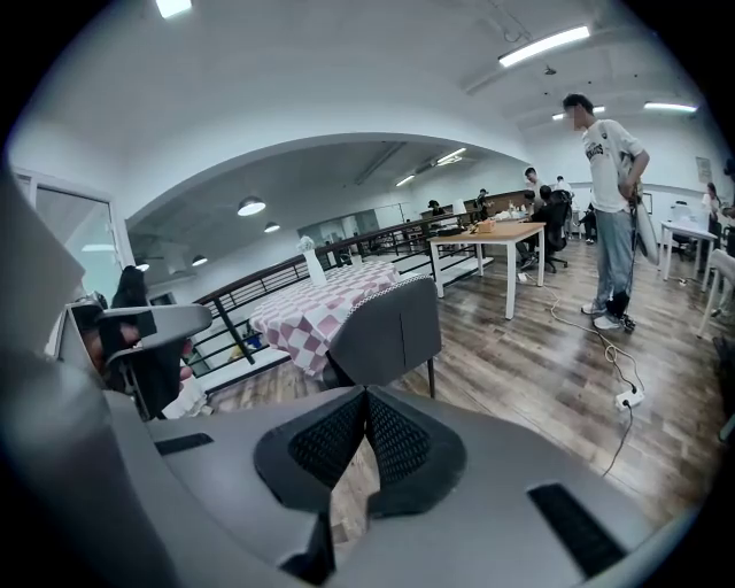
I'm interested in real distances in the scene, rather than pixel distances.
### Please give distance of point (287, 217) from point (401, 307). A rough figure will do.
5.95 m

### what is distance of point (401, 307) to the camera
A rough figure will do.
0.48 m

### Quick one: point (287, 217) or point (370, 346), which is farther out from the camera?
point (287, 217)

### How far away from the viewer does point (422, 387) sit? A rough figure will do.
1.02 m

